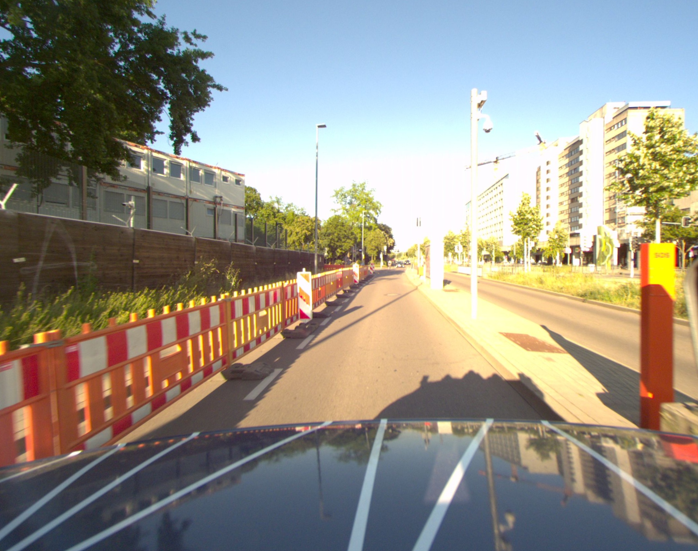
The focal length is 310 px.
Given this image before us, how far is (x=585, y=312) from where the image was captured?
28.0 ft

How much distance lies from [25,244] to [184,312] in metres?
3.00

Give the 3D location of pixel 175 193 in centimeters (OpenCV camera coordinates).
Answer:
(-1180, -572, 2309)

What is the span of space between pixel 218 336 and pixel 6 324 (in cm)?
312

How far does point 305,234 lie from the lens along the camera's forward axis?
4509 cm

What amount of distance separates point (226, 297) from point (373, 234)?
64.3m

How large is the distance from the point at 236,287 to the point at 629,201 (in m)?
13.8

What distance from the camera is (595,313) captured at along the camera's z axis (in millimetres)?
8397

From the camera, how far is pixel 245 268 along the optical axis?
14.6 meters

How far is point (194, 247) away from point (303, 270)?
42.4ft

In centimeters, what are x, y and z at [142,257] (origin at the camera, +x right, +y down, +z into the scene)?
(-523, -47, 875)

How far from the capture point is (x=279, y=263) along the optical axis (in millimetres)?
19138

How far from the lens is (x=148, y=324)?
23.8 ft

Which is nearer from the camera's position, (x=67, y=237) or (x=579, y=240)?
(x=67, y=237)

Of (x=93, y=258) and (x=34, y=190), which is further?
(x=34, y=190)

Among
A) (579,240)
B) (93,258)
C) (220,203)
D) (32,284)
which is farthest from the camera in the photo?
(579,240)

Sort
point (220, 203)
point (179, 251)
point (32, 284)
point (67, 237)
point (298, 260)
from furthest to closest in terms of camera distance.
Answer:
point (220, 203) > point (298, 260) > point (179, 251) > point (67, 237) > point (32, 284)

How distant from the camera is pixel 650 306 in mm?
2289

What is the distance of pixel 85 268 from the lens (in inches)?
286

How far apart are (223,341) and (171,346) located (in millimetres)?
938

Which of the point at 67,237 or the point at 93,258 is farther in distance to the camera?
the point at 93,258

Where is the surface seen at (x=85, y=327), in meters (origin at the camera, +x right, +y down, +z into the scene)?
(-4.61, 0.90, 6.22)

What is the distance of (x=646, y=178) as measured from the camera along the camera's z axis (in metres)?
8.23
